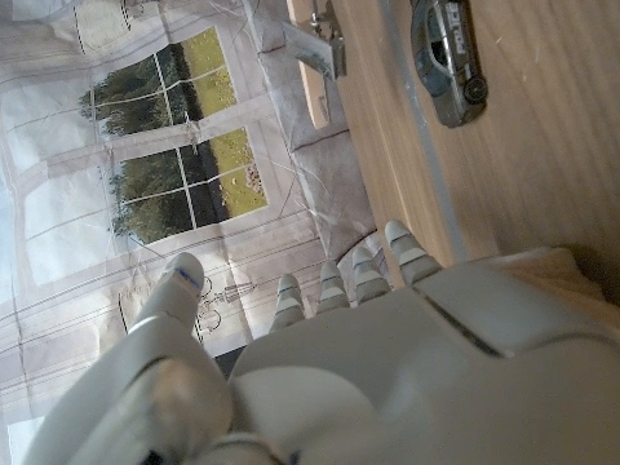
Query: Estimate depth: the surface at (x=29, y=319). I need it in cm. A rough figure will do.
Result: 45 cm
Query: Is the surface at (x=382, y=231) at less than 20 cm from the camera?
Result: no
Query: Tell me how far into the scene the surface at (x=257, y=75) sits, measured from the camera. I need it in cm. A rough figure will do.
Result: 53 cm
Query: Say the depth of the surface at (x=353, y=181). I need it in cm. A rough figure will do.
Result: 50 cm
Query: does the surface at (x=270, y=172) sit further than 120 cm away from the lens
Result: no
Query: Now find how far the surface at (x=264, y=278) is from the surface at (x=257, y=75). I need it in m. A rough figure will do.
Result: 0.34 m
